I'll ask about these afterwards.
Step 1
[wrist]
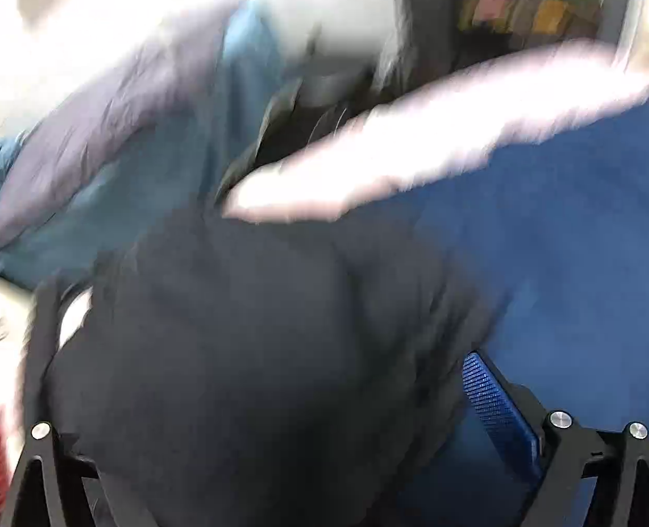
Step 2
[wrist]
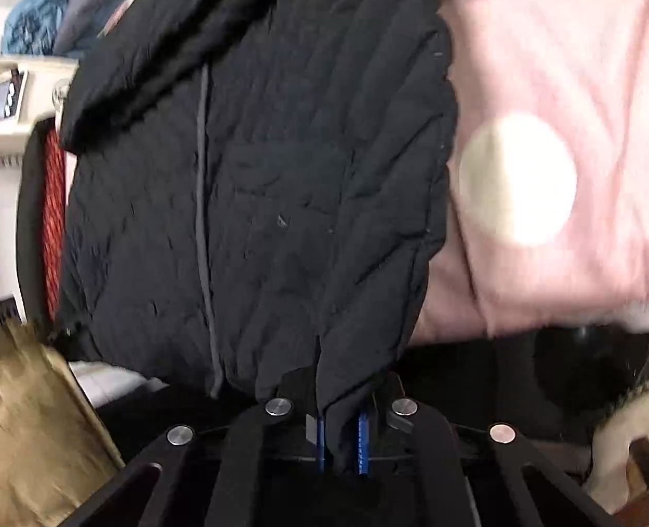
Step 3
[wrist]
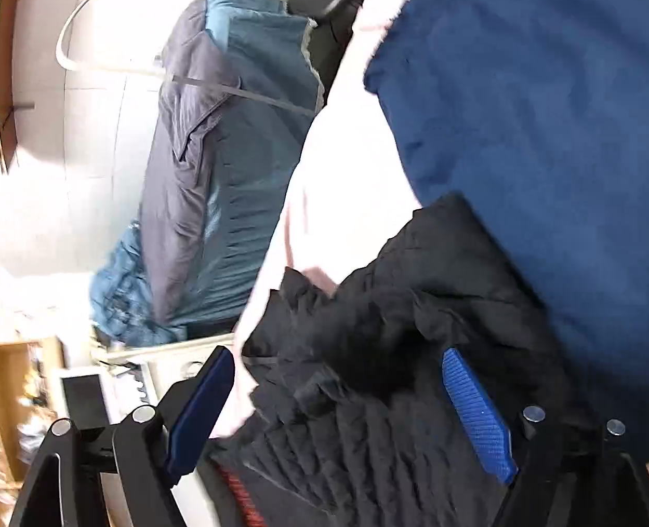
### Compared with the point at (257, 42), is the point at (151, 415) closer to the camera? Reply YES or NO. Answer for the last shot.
YES

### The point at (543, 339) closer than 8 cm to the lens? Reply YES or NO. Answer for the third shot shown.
NO

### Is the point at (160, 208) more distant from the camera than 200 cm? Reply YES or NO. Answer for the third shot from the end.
NO

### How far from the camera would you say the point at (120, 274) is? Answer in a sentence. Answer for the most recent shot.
The estimated depth of the point at (120, 274) from the camera is 152.1 cm.

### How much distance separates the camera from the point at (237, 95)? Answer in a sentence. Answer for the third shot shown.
The point at (237, 95) lies at roughly 62.4 cm from the camera.

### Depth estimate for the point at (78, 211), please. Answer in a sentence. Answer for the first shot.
Relative to the camera, the point at (78, 211) sits at a depth of 74.6 cm.

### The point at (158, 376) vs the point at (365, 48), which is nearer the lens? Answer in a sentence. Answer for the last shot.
Depth-wise, of the point at (158, 376) and the point at (365, 48), the nearer is the point at (365, 48).

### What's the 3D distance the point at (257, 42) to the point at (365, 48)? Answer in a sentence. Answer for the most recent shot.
The estimated distance from the point at (365, 48) to the point at (257, 42) is 46.7 cm.

